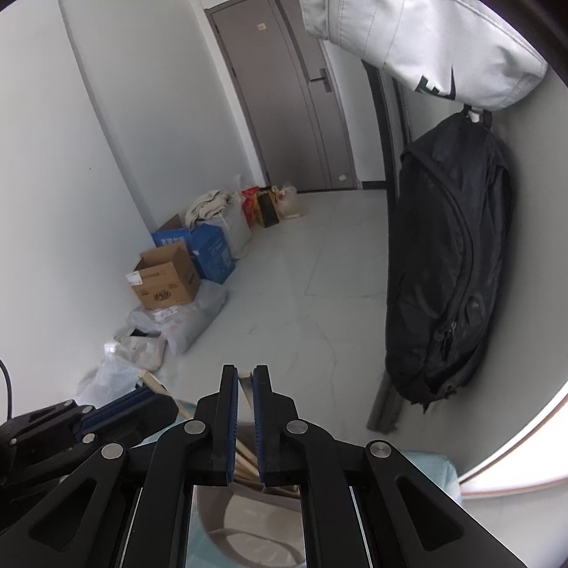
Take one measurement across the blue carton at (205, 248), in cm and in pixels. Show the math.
Actual size ≈ 46.3 cm
Edges: (167, 222), (234, 269)
Size in pixels = √((234 - 167)² + (269 - 222)²) = 82 px
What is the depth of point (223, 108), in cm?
178.6
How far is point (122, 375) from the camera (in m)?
0.910
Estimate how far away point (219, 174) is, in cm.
184.6
